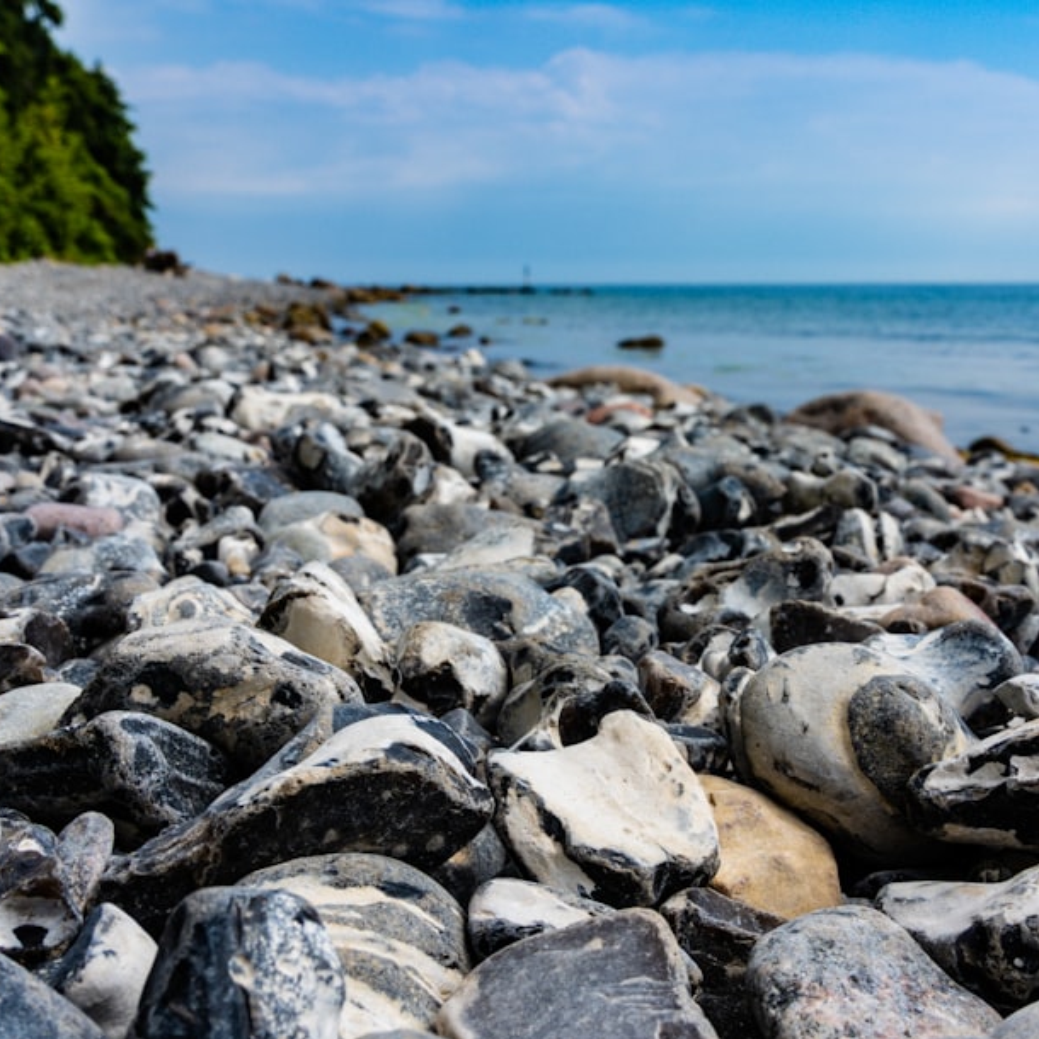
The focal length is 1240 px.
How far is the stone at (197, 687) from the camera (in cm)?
57.9
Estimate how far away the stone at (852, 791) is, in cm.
59.7
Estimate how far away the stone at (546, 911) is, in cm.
48.4
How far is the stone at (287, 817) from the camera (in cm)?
48.3
